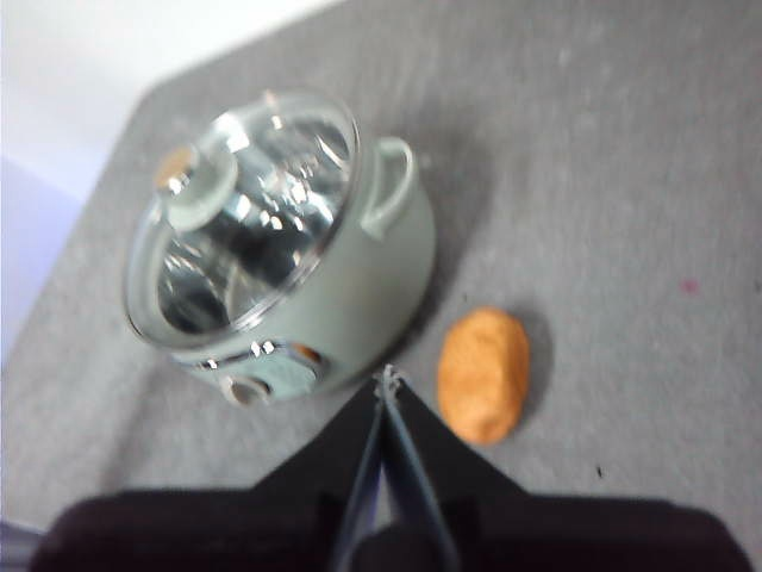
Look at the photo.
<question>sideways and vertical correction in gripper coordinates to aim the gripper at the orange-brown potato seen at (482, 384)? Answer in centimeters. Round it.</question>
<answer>right 6, then down 11</answer>
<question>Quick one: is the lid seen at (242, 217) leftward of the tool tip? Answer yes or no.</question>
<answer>Yes.</answer>
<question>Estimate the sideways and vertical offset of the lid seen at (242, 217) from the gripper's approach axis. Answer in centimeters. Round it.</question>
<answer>left 14, then down 5</answer>
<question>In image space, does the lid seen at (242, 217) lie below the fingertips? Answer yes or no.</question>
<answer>No.</answer>
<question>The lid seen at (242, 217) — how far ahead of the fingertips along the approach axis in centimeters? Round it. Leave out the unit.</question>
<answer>38</answer>
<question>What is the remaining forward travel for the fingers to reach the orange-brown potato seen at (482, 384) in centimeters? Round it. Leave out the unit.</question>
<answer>18</answer>
